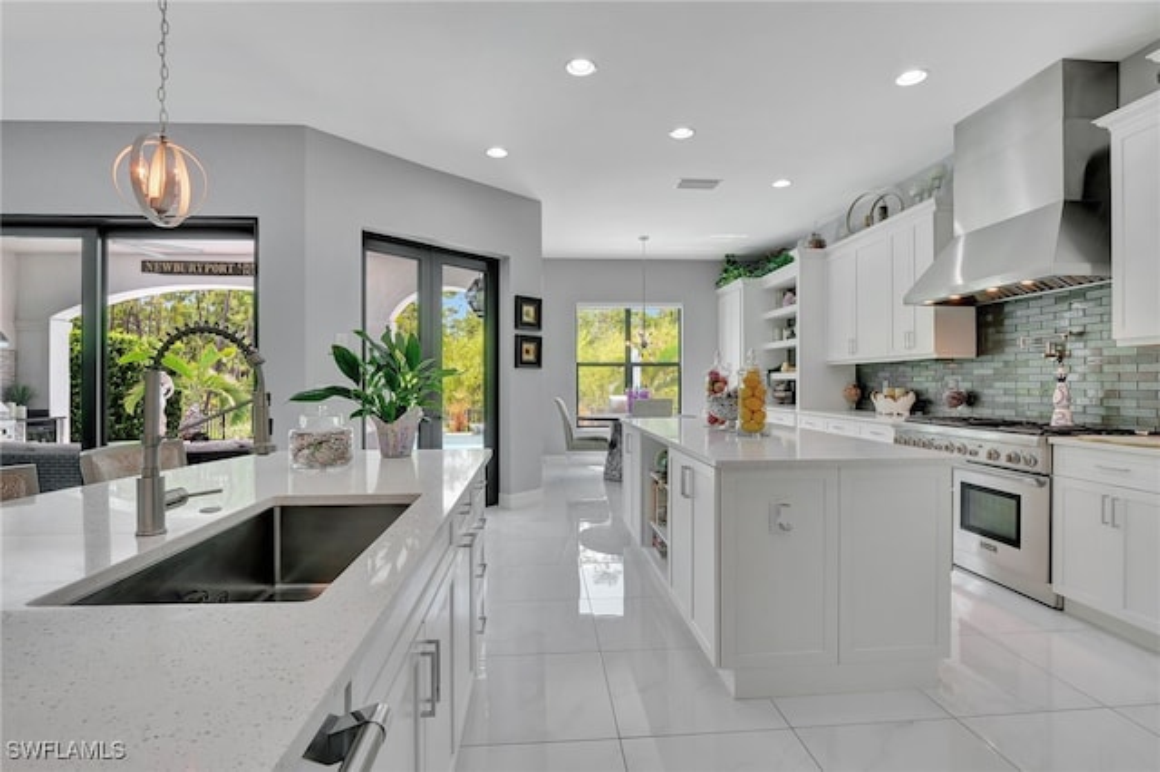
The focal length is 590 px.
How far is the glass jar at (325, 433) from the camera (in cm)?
190.5
